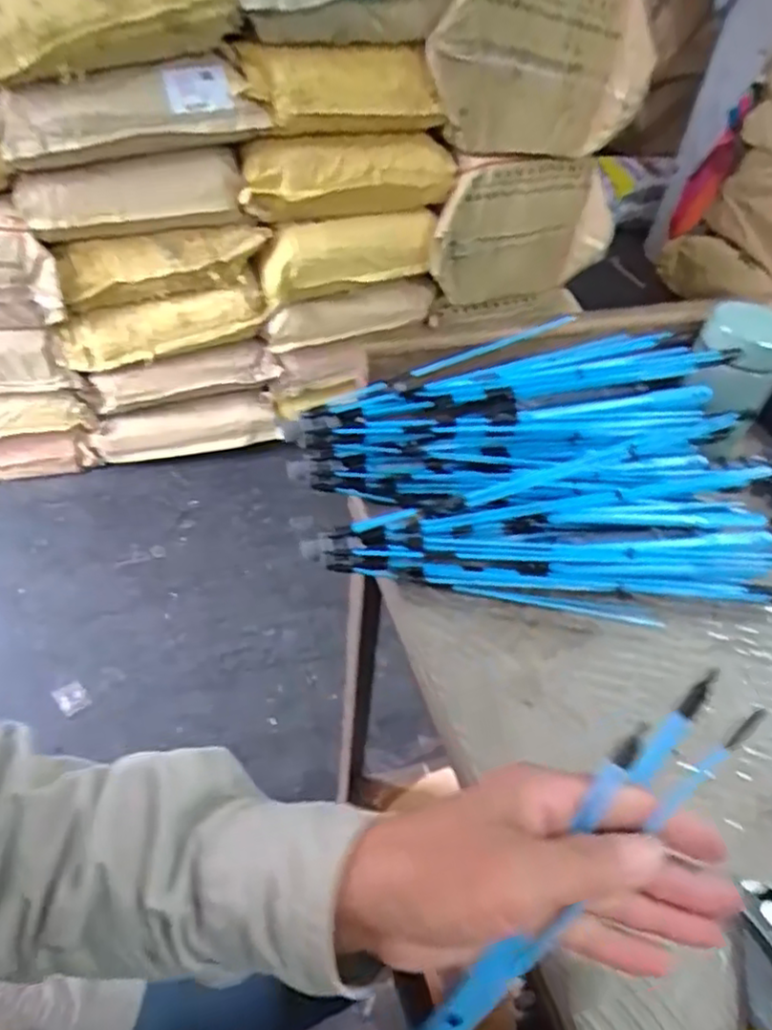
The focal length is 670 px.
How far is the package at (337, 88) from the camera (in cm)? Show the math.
Edges: (243, 88), (436, 92)
Actual span ~ 35.0 cm
Apparent span = sqrt((436 - 243)**2 + (92 - 88)**2) = 193 px
Depth = focal length * actual span / apparent span = 670 * 35.0 / 193 = 121.5 cm
